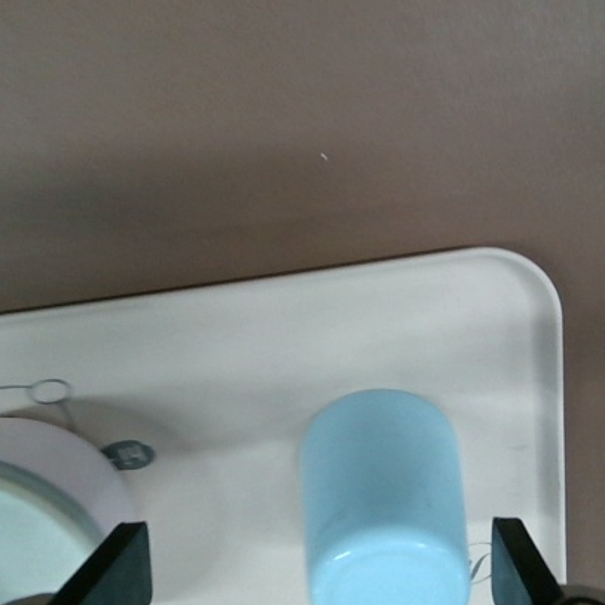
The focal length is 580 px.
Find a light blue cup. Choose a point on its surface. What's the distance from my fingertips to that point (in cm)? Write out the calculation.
Where the fingertips would meet: pixel (323, 530), depth ≈ 16.4 cm
Light blue cup: pixel (382, 498), depth ≈ 20.6 cm
Forward = object depth - fingertip depth = 20.6 - 16.4 = 4.2 cm
Right of the fingertips ≈ 1.8 cm
Down from the fingertips ≈ 0.4 cm
Distance = sqrt(forward^2 + right^2 + down^2) = sqrt(4.2^2 + 1.8^2 + 0.4^2) = 4.6 cm
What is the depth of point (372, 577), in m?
0.194
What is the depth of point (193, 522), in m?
0.282
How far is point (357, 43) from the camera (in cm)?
21.1
